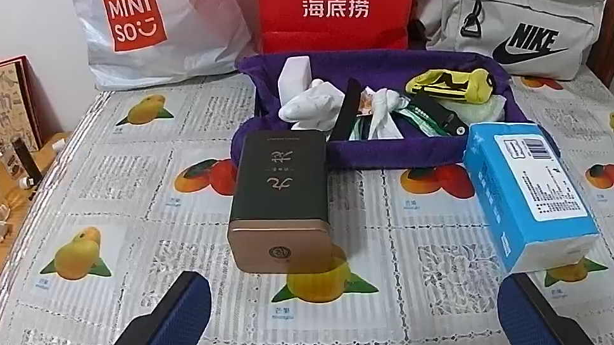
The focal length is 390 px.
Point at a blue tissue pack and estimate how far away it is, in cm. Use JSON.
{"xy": [529, 193], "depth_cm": 33.3}
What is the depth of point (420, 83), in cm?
51.4
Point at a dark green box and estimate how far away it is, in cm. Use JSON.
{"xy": [282, 199], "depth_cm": 30.6}
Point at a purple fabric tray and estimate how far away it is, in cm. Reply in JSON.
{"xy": [292, 66], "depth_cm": 46.9}
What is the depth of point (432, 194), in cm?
40.5
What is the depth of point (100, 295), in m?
0.285
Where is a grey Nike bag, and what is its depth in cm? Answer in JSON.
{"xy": [513, 22], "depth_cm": 54.4}
